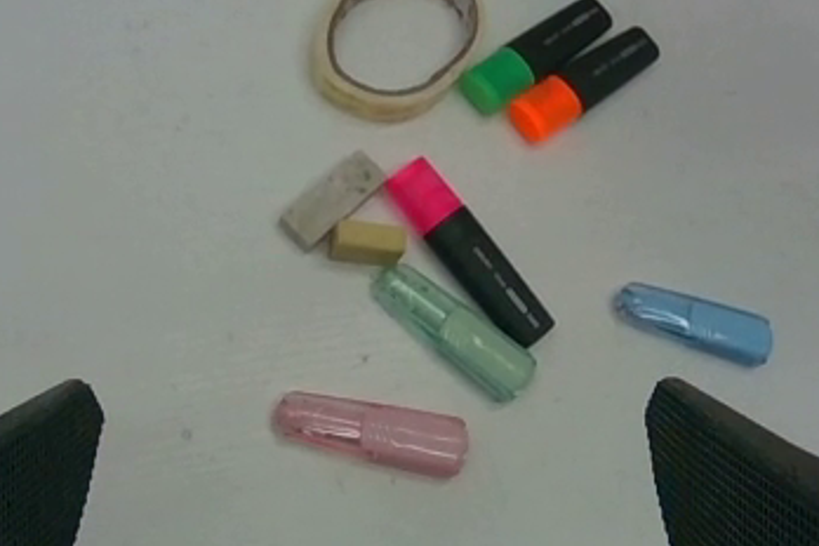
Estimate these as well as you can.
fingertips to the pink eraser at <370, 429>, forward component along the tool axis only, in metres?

Estimated 0.143 metres.

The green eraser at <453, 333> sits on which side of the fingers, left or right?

Pretty sure it's right.

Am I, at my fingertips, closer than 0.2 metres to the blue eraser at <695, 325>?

nope

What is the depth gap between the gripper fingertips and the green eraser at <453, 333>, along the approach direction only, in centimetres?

Roughly 19.0 centimetres ahead of the tips.

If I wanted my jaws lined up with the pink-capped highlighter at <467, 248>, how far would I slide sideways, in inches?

Looks like 1.4 inches right.

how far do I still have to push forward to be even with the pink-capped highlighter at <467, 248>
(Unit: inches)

8.9 inches more.

